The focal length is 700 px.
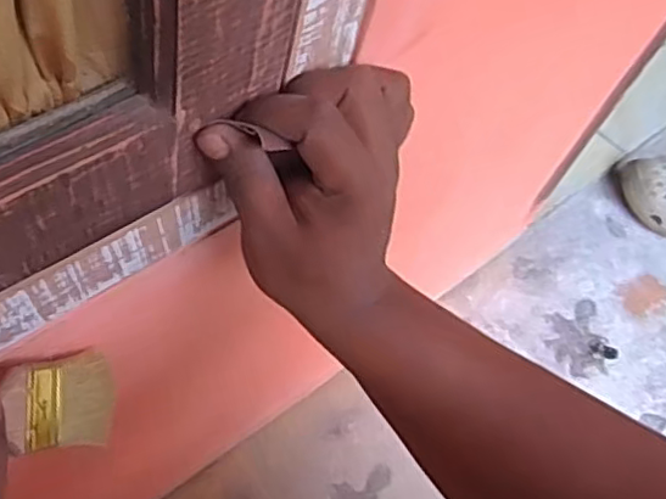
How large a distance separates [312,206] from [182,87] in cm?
8.5

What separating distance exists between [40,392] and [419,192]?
0.672 metres

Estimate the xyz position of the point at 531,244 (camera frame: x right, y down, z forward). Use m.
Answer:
(0.279, -0.013, 1.142)

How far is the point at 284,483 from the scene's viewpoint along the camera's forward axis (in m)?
0.885

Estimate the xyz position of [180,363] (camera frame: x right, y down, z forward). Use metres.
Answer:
(-0.194, 0.143, 0.873)

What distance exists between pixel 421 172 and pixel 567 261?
32.1 cm

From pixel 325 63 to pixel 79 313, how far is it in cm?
55.7

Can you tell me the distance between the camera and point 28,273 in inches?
12.05

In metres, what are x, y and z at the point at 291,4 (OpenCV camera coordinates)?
(-0.018, -0.105, 0.295)

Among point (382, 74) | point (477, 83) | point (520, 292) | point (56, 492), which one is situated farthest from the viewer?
point (520, 292)

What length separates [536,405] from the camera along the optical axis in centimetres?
39.0

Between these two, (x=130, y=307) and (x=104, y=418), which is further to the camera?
(x=130, y=307)

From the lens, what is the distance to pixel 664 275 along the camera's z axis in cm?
115.0

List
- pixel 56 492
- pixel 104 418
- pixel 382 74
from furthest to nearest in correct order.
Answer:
pixel 56 492
pixel 104 418
pixel 382 74

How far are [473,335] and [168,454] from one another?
571 millimetres

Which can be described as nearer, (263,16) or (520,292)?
(263,16)

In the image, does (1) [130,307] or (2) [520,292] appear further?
(2) [520,292]

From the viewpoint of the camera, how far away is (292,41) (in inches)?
12.45

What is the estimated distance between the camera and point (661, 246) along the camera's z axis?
1173 mm

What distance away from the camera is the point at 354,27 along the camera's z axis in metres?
0.342

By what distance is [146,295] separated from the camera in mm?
853

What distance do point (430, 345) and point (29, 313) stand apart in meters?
0.207

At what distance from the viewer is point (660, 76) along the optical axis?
1347 millimetres
